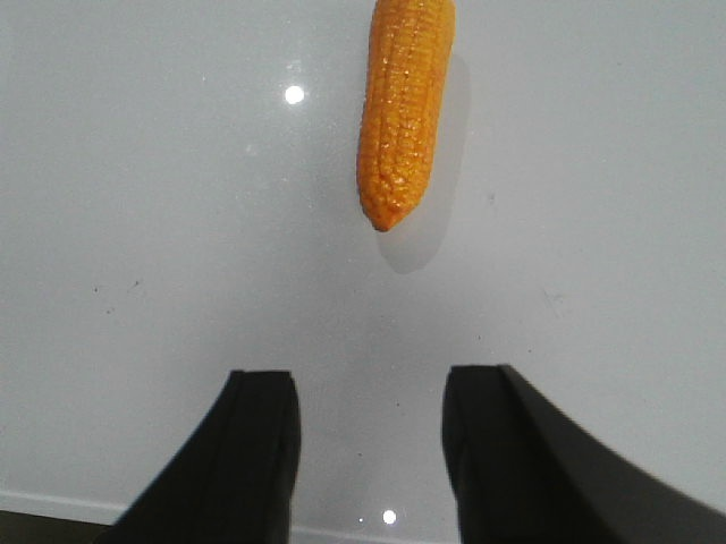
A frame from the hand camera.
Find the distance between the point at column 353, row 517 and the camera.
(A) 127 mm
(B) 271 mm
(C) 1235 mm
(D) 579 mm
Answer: B
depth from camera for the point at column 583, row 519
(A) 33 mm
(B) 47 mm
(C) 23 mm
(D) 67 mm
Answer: D
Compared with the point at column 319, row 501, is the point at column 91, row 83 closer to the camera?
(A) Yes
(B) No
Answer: B
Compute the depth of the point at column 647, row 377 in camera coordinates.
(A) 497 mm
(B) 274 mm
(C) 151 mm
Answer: B
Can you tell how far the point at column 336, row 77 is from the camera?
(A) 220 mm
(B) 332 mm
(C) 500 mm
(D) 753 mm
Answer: B
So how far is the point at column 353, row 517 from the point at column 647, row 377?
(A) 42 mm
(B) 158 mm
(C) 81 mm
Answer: B
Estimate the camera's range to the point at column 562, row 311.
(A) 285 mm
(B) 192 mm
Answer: A
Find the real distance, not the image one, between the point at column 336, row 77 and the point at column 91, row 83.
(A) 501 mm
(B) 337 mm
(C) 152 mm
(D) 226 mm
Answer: C
